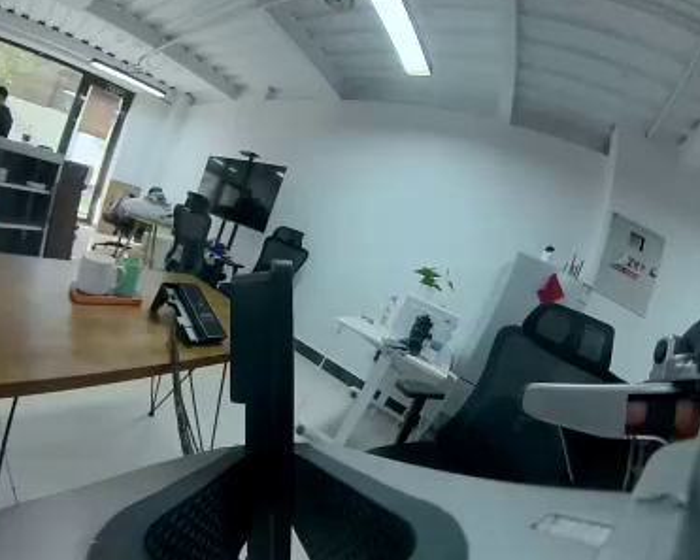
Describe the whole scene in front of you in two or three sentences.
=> I'm in an office with white walls and a ribbed ceiling lit by long lights. A wooden table on the left holds a white mug and a green cup on an orange tray, next to a black device with a cord. Further back are black office chairs, a dark screen on a stand, a small white desk with a plant, and a poster on the right wall.
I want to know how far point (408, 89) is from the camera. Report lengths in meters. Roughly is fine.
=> 2.5 metres
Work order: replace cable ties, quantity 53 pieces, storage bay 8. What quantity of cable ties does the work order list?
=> 53 pieces
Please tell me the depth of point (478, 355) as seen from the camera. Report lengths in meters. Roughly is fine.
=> 1.6 metres
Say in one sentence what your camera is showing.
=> It shows a bright office with white walls, a wooden table holding cups and a black device, several black mesh chairs, and a screen on a stand.
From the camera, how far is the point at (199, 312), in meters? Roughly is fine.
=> 0.6 metres
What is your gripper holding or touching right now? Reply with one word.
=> Nothing
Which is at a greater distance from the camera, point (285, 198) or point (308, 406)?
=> point (285, 198)
